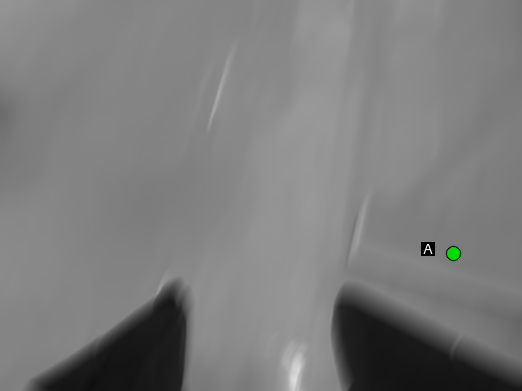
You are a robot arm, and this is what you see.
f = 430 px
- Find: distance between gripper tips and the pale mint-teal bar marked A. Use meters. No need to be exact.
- About 0.13 m
